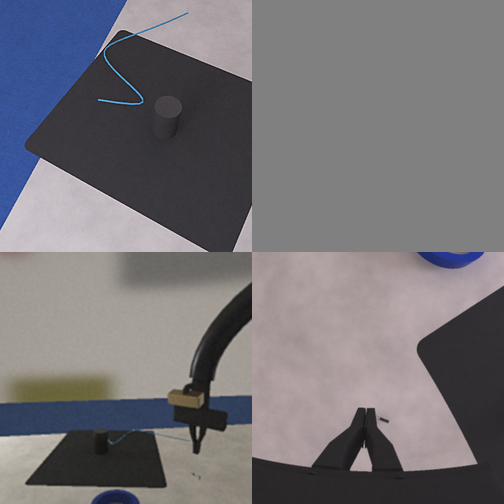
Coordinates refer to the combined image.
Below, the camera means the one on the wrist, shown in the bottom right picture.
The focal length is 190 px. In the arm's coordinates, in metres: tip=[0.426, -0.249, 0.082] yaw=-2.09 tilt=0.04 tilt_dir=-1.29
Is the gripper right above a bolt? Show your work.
Bolt: pixel (382, 419)
Where the gripper would land: (368, 386)
Offset right in the picture ≈ 0.014 m
Offset up in the picture ≈ -0.039 m
Picture right, in the arm's axes = (cos(yaw), sin(yaw)) = (cos(-2.09), sin(-2.09)) = (-0.496, -0.868)
Picture up, in the arm's axes = (-sin(yaw), cos(yaw)) = (0.868, -0.496)
Move = offset right * picture right + offset up * picture up = 0.014 * (-0.496, -0.868) + (-0.039) * (0.868, -0.496) = (-0.041, 0.007) m
Goal = tip + move = (0.426, -0.249) + (-0.041, 0.007) = (0.385, -0.242) m
Length of the move = sqrt((-0.041)^2 + 0.007^2) = 0.042 m
Lined up (within 0.02 m)? 0.042 >= 0.02, so no
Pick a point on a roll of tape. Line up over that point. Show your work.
Roll of tape: pixel (443, 256)
Where the gripper would land: (368, 386)
Offset right in the picture ≈ 0.078 m
Offset up in the picture ≈ 0.145 m
Picture right, in the arm's axes = (cos(yaw), sin(yaw)) = (cos(-2.09), sin(-2.09)) = (-0.496, -0.868)
Picture up, in the arm's axes = (-sin(yaw), cos(yaw)) = (0.868, -0.496)
Move = offset right * picture right + offset up * picture up = 0.078 * (-0.496, -0.868) + 0.145 * (0.868, -0.496) = (0.087, -0.140) m
Goal = tip + move = (0.426, -0.249) + (0.087, -0.140) = (0.513, -0.389) m
Length of the move = sqrt(0.087^2 + (-0.140)^2) = 0.165 m
Lined up before the move (within 0.02 m)? 0.165 >= 0.02, so no
